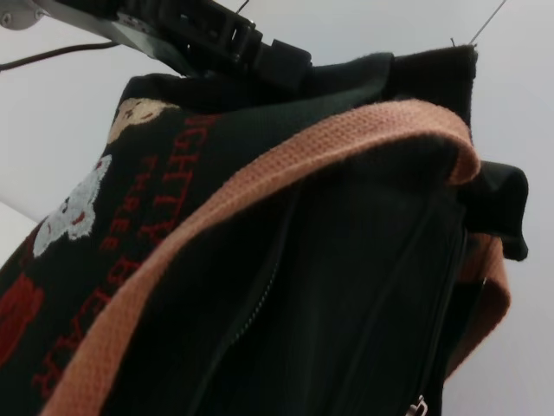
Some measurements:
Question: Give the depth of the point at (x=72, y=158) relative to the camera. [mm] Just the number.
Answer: 814

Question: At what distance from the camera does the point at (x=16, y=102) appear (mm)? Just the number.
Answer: 734

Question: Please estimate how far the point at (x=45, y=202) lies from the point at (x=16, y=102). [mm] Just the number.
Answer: 165

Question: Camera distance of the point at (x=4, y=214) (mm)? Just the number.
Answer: 757

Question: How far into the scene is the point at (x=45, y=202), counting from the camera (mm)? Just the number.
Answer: 825

